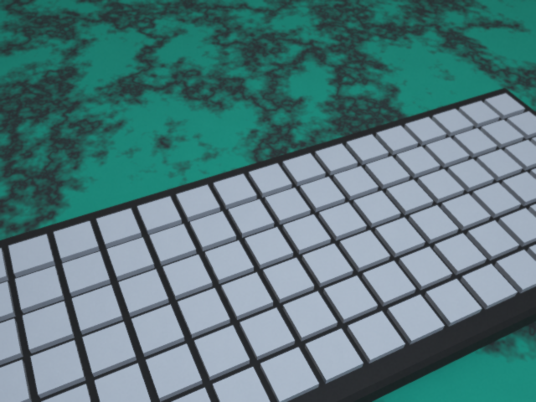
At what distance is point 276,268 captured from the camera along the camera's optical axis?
232 millimetres

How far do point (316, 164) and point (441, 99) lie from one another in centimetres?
12.0

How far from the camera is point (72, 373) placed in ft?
0.647

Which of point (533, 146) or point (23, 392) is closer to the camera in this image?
point (23, 392)

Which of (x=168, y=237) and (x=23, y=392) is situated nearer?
(x=23, y=392)

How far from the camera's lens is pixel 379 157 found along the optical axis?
284mm

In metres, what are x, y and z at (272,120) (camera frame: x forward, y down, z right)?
(0.327, -0.049, 0.003)

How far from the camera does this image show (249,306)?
0.219m

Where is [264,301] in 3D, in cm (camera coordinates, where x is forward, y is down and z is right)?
(22.0, 4.1, -0.2)

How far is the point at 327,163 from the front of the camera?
278mm

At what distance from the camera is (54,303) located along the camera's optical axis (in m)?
0.220

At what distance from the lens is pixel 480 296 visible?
0.740 feet

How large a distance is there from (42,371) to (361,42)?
11.86 inches

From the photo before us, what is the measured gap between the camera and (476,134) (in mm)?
297

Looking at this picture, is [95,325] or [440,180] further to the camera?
[440,180]

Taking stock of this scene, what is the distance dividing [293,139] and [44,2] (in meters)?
0.242

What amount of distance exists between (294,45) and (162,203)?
0.605ft
